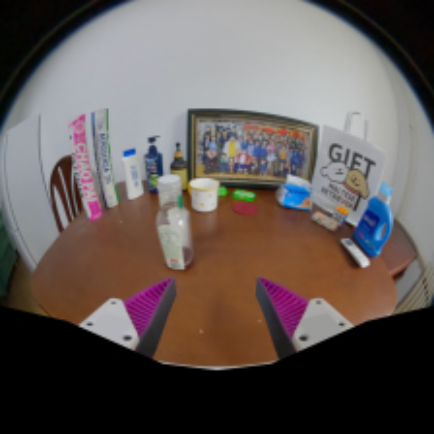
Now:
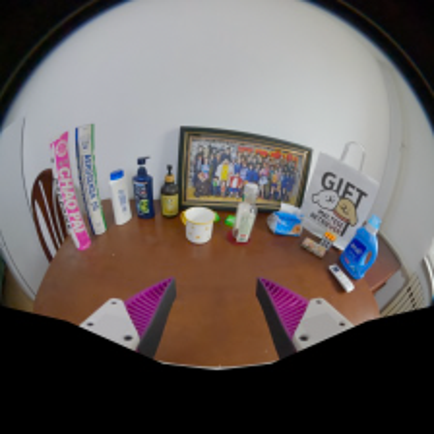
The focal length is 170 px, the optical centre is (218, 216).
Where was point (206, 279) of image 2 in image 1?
[205, 242]
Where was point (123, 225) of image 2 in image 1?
[134, 200]
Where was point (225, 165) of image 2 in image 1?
[232, 142]
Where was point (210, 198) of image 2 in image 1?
[219, 175]
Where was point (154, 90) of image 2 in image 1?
[162, 80]
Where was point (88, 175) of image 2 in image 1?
[102, 151]
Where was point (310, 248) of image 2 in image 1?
[321, 221]
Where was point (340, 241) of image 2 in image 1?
[352, 216]
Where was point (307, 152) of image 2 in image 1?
[313, 129]
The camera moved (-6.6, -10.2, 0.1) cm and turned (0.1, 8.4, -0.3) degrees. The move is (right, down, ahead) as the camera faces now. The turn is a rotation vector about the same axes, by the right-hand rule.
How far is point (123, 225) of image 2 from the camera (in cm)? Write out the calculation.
Same point in image 1: (134, 200)
Lens distortion: too large to triangulate
Estimated depth ≈ 56.6 cm
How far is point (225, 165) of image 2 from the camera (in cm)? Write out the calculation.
Same point in image 1: (232, 142)
Lens distortion: too large to triangulate
Estimated depth ≈ 66.7 cm
